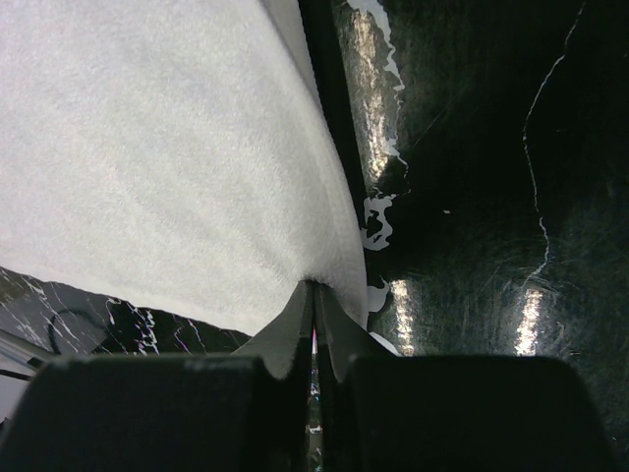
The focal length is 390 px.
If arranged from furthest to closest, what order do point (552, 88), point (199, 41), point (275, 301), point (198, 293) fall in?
point (198, 293) → point (275, 301) → point (199, 41) → point (552, 88)

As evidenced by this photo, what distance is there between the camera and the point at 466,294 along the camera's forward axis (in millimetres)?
120

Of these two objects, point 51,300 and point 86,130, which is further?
point 51,300

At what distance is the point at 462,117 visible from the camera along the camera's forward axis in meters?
0.09

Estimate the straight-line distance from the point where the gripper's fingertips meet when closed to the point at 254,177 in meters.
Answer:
0.05

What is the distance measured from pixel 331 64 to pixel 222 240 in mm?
79

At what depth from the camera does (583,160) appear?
8.3 centimetres

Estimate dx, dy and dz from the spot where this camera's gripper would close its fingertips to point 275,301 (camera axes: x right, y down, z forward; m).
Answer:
(-0.016, 0.006, 0.008)

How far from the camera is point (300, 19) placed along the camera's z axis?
3.63 inches

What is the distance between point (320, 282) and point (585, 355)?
0.276 ft

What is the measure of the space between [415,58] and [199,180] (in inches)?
3.20

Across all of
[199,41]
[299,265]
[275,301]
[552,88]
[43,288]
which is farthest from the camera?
[43,288]

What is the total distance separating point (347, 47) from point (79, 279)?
229 mm

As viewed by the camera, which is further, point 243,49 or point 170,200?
point 170,200

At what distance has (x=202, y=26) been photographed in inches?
3.81

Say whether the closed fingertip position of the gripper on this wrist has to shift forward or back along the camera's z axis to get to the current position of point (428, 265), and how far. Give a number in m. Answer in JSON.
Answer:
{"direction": "back", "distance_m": 0.029}

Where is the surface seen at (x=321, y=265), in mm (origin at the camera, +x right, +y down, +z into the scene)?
(1, 9, 130)

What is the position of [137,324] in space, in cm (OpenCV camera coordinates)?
(-12.9, 5.9, 27.1)

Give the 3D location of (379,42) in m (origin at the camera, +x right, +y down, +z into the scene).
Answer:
(0.014, -0.046, 0.088)

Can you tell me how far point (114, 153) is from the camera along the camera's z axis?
0.480 ft

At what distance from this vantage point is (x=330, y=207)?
11.5 centimetres

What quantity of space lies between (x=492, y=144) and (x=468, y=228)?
25 mm

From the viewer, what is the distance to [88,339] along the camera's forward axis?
1.167 ft

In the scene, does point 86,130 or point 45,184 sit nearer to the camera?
point 86,130

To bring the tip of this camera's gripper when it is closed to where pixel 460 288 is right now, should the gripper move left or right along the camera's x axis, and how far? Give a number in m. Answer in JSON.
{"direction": "right", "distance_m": 0.046}

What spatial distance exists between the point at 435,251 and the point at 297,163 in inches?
1.92

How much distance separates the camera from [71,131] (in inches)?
5.91
